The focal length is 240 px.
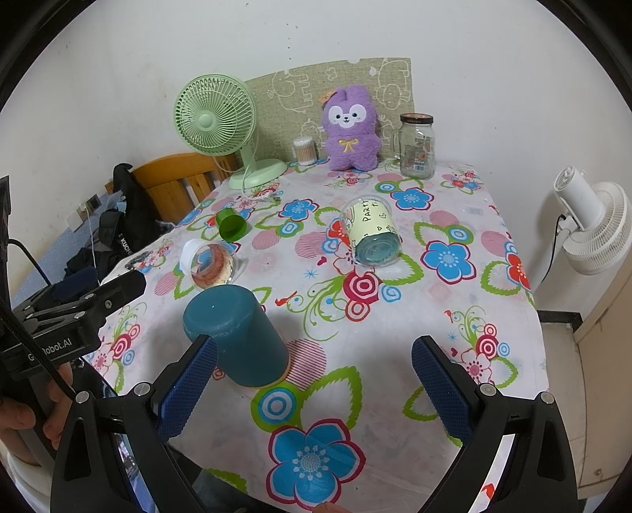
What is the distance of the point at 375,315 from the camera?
264mm

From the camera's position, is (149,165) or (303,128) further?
(149,165)

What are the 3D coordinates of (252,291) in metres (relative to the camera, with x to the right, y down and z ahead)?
(-0.085, 0.030, 0.328)

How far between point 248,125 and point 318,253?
36.6cm

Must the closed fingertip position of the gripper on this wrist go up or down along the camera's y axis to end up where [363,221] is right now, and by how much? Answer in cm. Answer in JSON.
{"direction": "up", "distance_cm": 9.5}

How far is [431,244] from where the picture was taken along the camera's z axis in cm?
32.8

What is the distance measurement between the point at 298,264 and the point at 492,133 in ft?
2.02

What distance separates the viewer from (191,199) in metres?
0.92

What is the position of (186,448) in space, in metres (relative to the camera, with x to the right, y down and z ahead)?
(-0.135, 0.188, 0.178)

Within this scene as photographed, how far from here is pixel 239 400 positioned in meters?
0.22

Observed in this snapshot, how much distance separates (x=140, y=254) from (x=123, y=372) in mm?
555

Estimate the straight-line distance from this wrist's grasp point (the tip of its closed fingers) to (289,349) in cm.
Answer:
13.8

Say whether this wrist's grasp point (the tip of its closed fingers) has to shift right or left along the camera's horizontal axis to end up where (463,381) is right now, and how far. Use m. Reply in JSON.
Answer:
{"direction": "right", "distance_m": 0.053}

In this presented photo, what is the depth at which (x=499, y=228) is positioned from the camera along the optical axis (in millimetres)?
326

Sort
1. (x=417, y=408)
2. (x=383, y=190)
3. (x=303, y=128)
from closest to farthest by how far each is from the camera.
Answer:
1. (x=417, y=408)
2. (x=383, y=190)
3. (x=303, y=128)

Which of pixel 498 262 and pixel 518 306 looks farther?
pixel 498 262

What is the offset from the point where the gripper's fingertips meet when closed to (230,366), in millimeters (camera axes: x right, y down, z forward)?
(-71, 44, 53)

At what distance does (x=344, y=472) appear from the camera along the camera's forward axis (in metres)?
0.15

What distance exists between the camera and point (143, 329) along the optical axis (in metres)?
0.31

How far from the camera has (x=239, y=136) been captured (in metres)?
0.49

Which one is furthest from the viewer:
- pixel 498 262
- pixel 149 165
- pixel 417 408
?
pixel 149 165

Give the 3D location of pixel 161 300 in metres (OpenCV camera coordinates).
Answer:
(-0.259, 0.051, 0.352)

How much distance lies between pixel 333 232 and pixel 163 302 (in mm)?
307

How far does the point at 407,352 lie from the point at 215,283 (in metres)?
0.28

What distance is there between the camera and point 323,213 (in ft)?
1.44

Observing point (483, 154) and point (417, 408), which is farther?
point (483, 154)

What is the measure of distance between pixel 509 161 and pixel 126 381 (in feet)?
3.16
